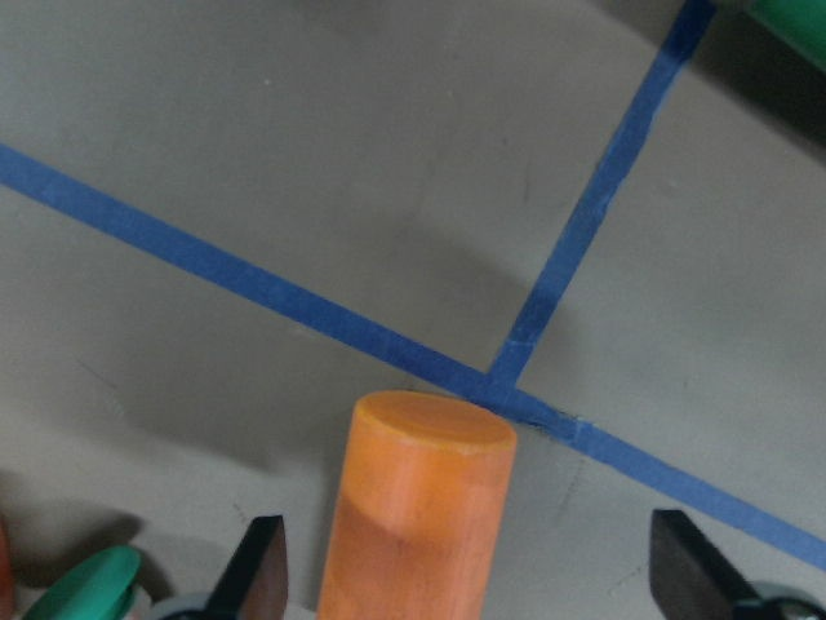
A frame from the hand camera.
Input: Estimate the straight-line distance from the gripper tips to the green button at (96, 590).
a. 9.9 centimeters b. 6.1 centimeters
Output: a
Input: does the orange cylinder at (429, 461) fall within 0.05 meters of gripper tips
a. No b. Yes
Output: b
